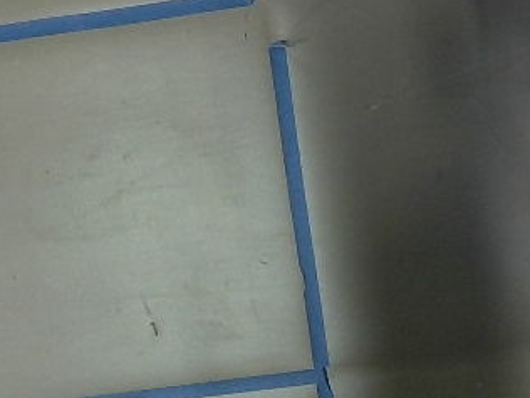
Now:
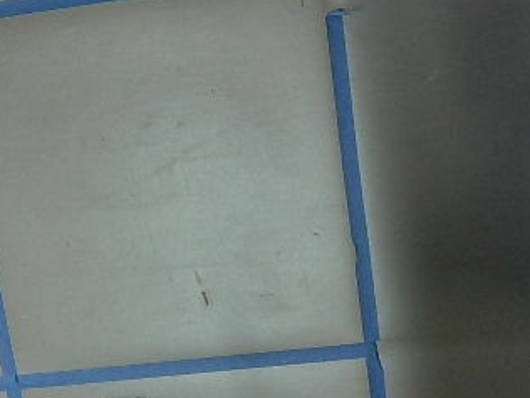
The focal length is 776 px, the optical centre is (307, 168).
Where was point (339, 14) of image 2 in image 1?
[282, 46]
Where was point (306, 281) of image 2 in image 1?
[255, 309]
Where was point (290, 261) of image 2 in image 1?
[239, 290]
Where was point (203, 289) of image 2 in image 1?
[152, 320]
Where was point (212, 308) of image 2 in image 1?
[161, 338]
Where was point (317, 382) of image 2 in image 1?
out of view
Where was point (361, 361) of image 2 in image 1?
[311, 387]
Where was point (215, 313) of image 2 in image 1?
[164, 343]
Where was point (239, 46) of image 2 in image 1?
[183, 78]
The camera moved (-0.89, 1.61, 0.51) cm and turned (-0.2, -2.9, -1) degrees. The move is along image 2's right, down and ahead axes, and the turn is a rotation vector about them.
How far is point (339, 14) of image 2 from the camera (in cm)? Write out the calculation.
Match in image 1: (282, 46)
Lens distortion: small
Without the rotation = (282, 46) rotated by (0.2, 2.9, 1) degrees = (323, 43)
Parallax in y = 43 - 14 = 29 px
Pixels from centre = 43 - 168 = -125 px
Depth = (focal length * move down - pixels from centre * move ahead) / parallax = (776 * 1.61 - (-125) * 0.51) / 29 = (1249.36 - (-63.75)) / 29 = 1313.11 / 29 = 45.3 cm
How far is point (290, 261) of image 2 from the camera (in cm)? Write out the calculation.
Match in image 1: (239, 290)
Lens distortion: small
Without the rotation = (239, 290) rotated by (0.2, 2.9, 1) degrees = (276, 286)
Parallax in y = 286 - 261 = 25 px
Pixels from centre = 286 - 168 = 118 px
Depth = (focal length * move down - pixels from centre * move ahead) / parallax = (776 * 1.61 - 118 * 0.51) / 25 = (1249.36 - 60.18) / 25 = 1189.18 / 25 = 47.6 cm
